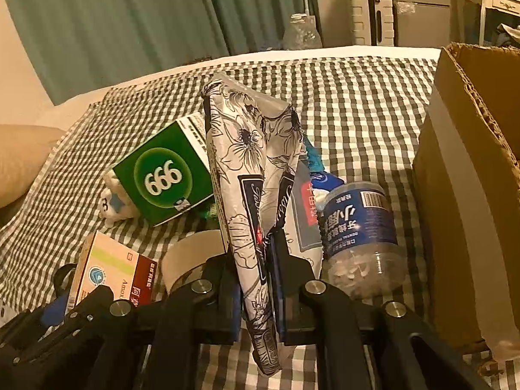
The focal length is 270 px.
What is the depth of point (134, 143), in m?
0.46
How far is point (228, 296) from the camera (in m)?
0.08
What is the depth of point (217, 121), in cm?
9.0
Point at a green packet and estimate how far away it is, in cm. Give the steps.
Pixel: (165, 176)
Edges: (153, 135), (195, 205)
Apparent span = sqrt((195 - 153)^2 + (205 - 135)^2) = 82 px
Physical span: about 7.6 cm
Distance = focal length * physical span / apparent span = 270 * 7.6 / 82 = 25.0 cm
